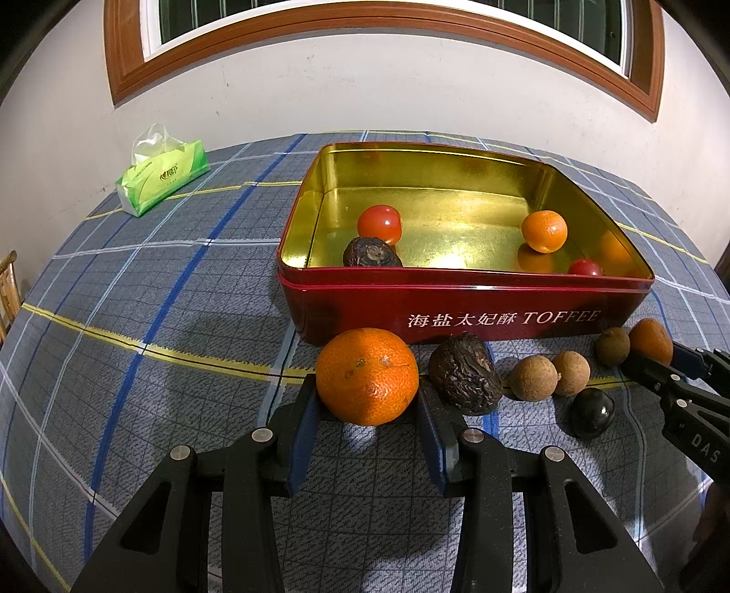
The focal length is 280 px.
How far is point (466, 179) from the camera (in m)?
0.244
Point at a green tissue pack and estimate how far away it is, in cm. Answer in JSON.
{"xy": [165, 163], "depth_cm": 26.6}
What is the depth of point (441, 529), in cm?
8.5
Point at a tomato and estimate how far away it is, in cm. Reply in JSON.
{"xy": [378, 221], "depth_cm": 17.6}
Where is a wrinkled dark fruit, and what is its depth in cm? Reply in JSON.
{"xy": [462, 373], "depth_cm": 10.3}
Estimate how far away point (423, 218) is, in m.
0.221
